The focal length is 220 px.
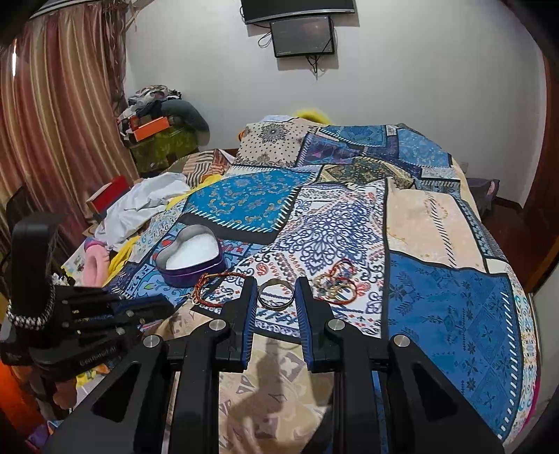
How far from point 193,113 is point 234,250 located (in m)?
1.606

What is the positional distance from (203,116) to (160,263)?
1734 millimetres

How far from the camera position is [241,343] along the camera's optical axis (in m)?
0.071

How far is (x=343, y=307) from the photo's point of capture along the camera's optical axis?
0.180 metres

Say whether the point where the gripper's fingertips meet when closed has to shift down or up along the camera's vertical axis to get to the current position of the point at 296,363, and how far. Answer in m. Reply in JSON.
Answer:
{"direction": "down", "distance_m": 0.056}

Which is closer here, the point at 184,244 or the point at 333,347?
the point at 333,347

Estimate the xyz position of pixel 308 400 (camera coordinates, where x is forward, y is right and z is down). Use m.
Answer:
(0.106, 0.023, 0.109)

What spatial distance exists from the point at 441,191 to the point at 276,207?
1.523ft

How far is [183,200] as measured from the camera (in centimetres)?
43.5

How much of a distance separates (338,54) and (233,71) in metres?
0.765

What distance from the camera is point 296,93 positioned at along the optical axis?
1.278 metres

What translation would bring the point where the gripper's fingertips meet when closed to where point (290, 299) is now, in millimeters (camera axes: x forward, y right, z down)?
(68, 16, 28)

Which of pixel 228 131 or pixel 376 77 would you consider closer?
pixel 376 77

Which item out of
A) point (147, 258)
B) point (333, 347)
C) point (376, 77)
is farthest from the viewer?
point (376, 77)

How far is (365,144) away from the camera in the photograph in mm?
687

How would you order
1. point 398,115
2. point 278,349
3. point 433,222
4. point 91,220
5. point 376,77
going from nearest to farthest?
1. point 278,349
2. point 433,222
3. point 376,77
4. point 398,115
5. point 91,220

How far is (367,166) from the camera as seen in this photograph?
1.605 ft

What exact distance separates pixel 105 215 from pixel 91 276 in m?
0.540

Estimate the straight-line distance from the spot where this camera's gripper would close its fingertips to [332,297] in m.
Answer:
0.087

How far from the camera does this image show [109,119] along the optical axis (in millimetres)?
1272

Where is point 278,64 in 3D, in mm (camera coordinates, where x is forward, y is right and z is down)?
(1163, 44, -1145)

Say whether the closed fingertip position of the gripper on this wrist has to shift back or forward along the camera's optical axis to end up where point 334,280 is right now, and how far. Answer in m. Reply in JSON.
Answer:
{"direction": "forward", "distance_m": 0.076}

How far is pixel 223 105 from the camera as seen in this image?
1489 mm

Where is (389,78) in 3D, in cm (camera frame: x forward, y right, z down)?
(97.7, 75.6, -98.5)

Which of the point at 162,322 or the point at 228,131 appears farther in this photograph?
the point at 228,131

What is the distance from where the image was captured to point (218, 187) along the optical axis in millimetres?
443

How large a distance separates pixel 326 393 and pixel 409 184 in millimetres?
457
